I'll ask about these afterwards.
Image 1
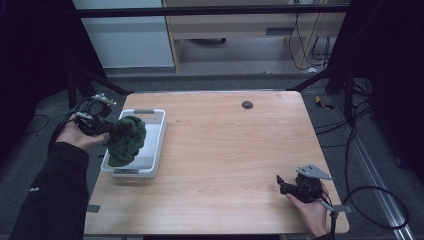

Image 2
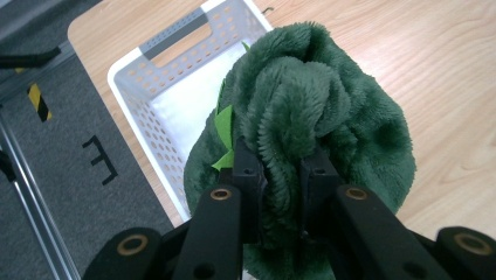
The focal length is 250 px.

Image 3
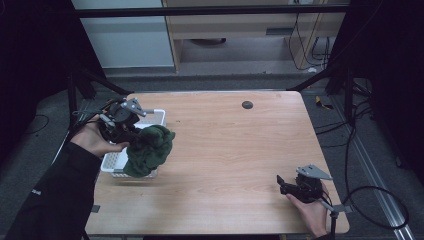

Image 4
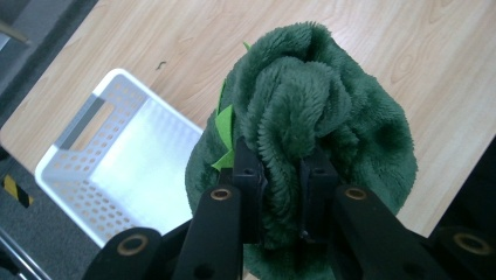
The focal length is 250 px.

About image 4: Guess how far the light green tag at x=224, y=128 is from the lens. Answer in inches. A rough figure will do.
About 4 in.

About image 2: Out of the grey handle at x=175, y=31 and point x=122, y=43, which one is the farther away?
Point x=122, y=43, I'd say.

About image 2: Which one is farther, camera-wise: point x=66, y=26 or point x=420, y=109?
Point x=66, y=26 sits farther back.

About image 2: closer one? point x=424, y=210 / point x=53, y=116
Pretty sure it's point x=424, y=210.

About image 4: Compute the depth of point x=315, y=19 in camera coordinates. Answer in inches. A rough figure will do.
The camera is 14 in from point x=315, y=19.

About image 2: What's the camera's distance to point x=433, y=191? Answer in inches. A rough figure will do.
Depth: 11 in.

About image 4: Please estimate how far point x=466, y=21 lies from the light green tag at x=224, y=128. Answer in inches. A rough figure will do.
They're about 16 in apart.

